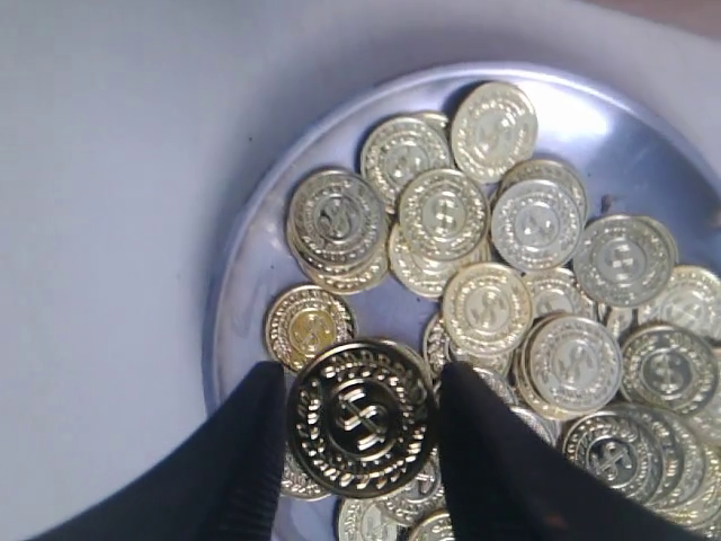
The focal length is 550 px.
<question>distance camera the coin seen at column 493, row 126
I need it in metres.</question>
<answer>About 0.203 metres</answer>
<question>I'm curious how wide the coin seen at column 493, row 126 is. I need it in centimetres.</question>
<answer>About 3.3 centimetres</answer>
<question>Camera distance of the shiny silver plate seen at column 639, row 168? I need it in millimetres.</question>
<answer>About 209 millimetres</answer>
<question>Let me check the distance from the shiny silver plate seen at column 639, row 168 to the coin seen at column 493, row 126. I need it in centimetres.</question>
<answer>About 5.8 centimetres</answer>
